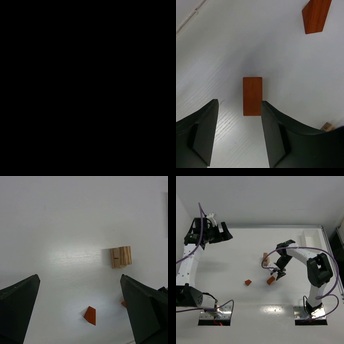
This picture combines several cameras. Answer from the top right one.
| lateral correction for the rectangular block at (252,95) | right |
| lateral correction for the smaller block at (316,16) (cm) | right by 12.3 |
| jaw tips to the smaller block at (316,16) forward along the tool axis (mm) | 140 |
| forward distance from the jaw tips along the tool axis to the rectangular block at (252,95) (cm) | 4.6 |
